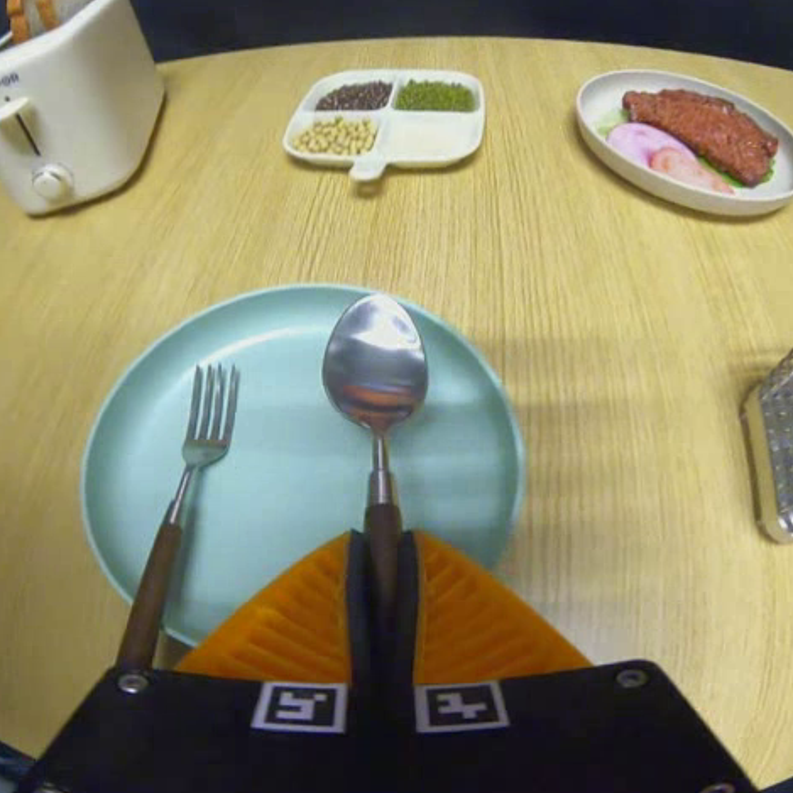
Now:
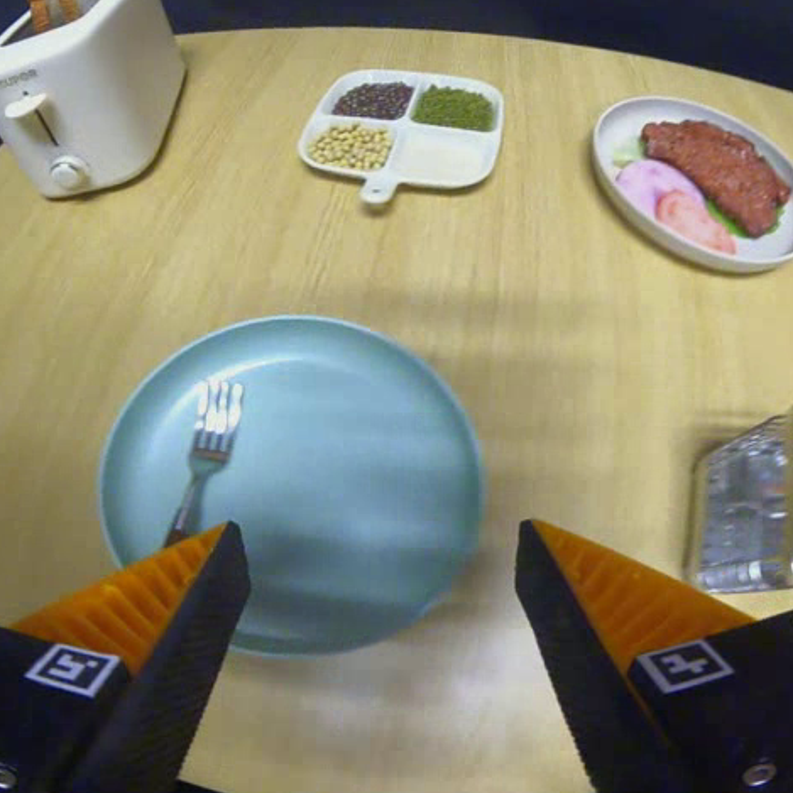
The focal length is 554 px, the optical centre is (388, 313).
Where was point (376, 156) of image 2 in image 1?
[361, 143]
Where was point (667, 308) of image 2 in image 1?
[678, 256]
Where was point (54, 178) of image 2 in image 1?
[37, 189]
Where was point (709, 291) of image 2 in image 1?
[717, 237]
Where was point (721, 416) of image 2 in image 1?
[756, 355]
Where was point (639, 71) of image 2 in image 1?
[612, 55]
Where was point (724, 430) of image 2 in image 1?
[763, 367]
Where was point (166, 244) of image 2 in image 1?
[153, 244]
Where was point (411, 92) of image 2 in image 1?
[390, 87]
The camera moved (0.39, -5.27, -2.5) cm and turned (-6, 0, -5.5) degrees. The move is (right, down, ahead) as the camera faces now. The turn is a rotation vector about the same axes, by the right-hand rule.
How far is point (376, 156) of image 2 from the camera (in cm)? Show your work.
Same point in image 1: (361, 143)
Lens distortion: too large to triangulate
Estimated depth: about 40.4 cm
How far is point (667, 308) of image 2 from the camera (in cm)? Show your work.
Same point in image 1: (678, 256)
Lens distortion: too large to triangulate
Estimated depth: about 33.6 cm
